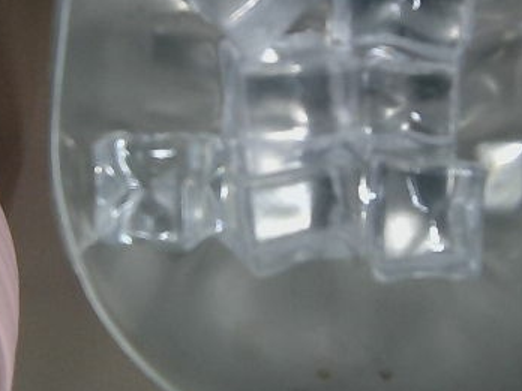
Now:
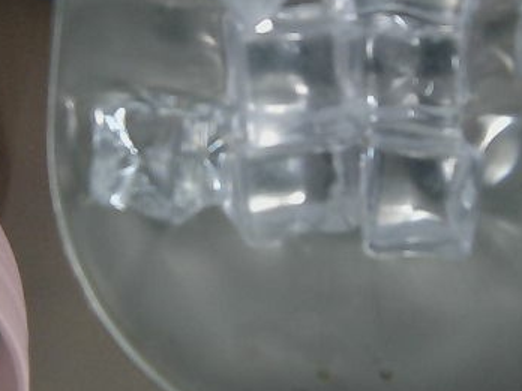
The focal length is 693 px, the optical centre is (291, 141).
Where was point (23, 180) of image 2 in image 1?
[34, 171]
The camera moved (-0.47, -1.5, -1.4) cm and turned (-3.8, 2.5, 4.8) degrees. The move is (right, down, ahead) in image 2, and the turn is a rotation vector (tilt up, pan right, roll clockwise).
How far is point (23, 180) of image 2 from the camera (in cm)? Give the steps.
Match in image 1: (34, 171)
Lens distortion: small
Corrected for the turn = (34, 171) rotated by (3.8, -2.5, -4.8) degrees = (1, 148)
Disparity in y = 148 - 180 = -32 px
Pixels from centre = 148 - 141 = 7 px
Depth = (focal length * move down - pixels from centre * move ahead) / disparity = (693 * (-1.5) - 7 * (-1.4)) / (-32) = (-1039.5 - (-9.8)) / (-32) = -1029.7 / (-32) = 32.2 cm
